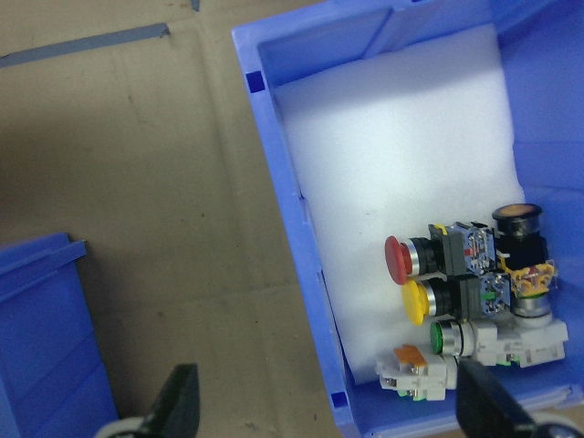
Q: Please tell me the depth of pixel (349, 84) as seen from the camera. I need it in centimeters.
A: 34.2 centimeters
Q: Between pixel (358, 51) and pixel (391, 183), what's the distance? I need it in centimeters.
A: 10.8 centimeters
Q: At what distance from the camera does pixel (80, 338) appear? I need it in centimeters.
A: 36.3 centimeters
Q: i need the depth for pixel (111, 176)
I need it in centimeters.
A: 37.0 centimeters
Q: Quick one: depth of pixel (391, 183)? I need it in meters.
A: 0.352 meters
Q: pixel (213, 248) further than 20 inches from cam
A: No
